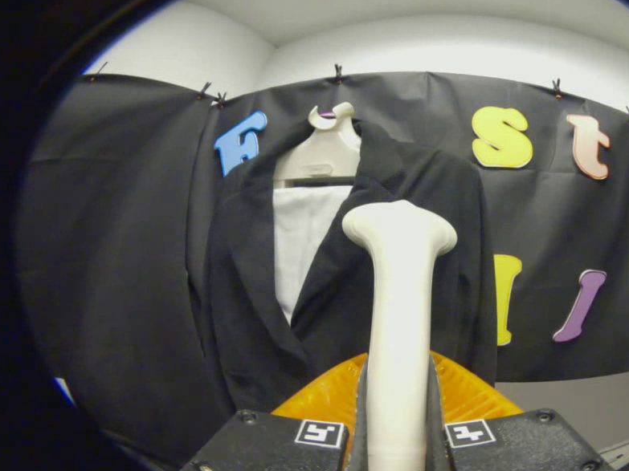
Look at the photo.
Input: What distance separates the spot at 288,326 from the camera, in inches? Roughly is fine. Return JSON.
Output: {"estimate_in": 12}
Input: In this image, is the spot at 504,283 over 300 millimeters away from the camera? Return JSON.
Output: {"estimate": true}
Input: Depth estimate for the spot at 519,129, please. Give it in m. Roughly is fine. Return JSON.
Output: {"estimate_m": 0.52}
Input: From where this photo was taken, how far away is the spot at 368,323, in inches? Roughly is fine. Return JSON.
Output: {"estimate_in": 10}
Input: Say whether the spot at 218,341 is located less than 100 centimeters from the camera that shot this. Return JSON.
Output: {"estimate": true}
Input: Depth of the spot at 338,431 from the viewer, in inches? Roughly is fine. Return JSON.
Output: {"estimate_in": 2}
